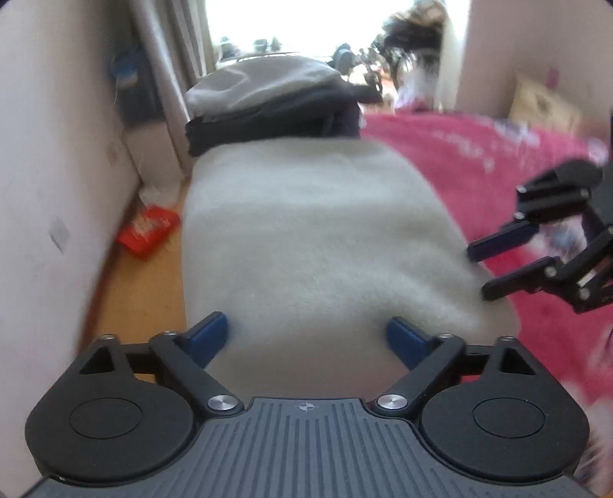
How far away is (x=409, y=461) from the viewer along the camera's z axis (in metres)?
0.042

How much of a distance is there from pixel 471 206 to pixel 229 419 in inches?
20.35

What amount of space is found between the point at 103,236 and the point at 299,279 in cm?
118.8

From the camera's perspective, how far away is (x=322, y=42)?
237.0cm

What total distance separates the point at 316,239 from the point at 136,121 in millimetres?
1344

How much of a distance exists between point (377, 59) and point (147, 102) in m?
1.668

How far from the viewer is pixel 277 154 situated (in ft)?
0.936

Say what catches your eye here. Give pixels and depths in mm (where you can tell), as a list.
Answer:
- wooden floor (127, 291): 944 mm
- white wall (50, 153)
- folded white fleece garment (306, 230): 187 mm
- bright window (287, 22)
- pink bedspread (478, 160): 544 mm
- red packet (149, 230): 1075 mm

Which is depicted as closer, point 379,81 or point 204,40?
point 204,40

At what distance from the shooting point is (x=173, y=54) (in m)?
0.984

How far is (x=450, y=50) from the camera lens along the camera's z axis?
4.348 ft

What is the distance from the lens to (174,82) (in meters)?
1.035

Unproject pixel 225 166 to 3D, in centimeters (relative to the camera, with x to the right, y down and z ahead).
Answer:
(-8.2, -8.5, 26.9)

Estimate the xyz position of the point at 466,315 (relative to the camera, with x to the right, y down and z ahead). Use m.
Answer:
(0.099, 0.040, 0.158)

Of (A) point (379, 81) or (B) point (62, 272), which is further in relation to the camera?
(A) point (379, 81)

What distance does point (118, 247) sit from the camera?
1066 millimetres

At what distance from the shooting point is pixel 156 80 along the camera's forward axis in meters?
0.970

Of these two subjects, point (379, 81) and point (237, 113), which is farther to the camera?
point (379, 81)
